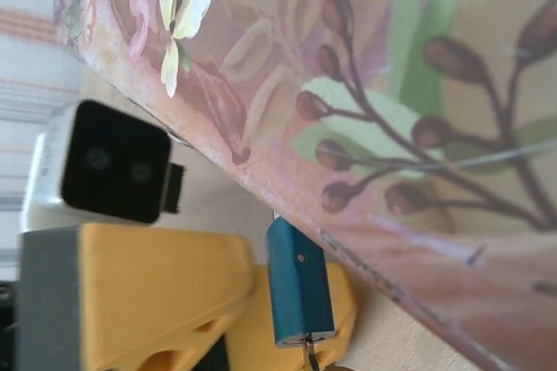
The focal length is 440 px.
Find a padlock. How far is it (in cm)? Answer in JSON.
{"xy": [298, 283], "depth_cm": 8.1}
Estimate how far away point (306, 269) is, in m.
0.084
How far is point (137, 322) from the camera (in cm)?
8.9
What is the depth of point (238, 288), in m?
0.095
